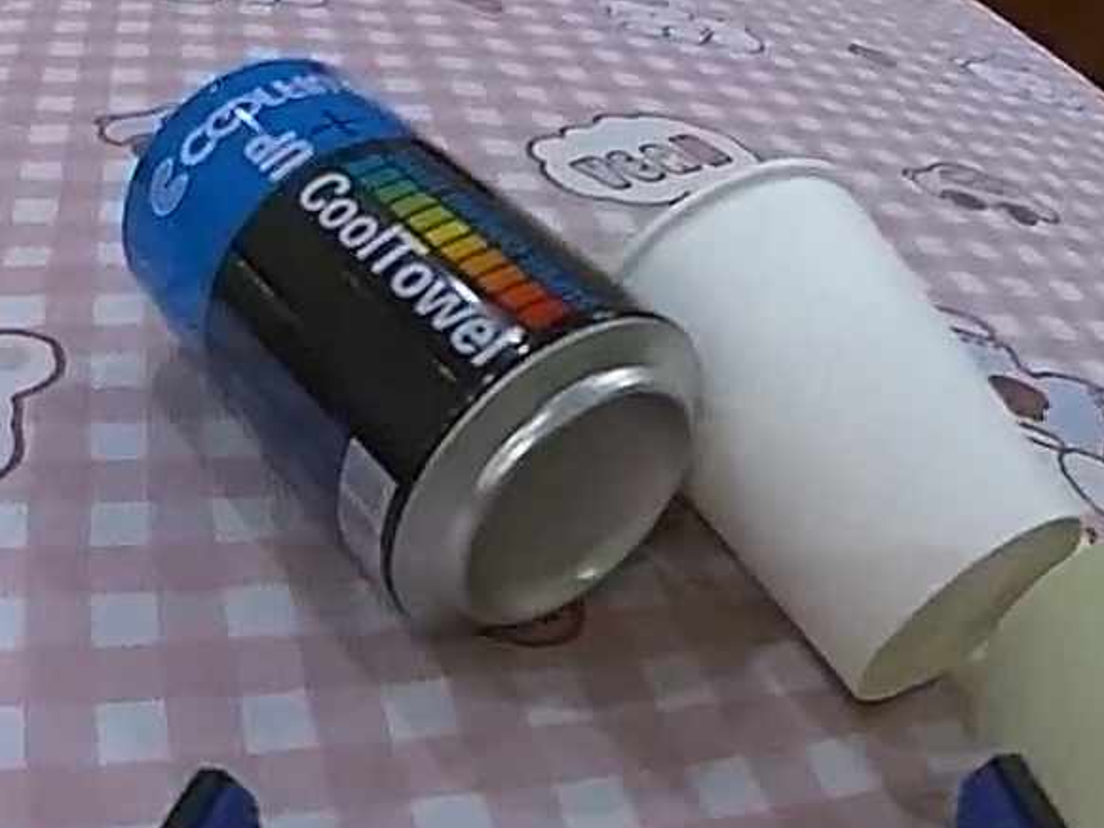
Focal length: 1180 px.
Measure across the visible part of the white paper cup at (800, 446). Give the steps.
True size: about 5.7 cm
Endpoints: (706, 517), (953, 333)
Size in pixels = sqrt((953 - 706)^2 + (517 - 333)^2) = 308 px
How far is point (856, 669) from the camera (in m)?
0.20
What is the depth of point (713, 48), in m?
0.51
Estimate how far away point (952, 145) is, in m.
0.49
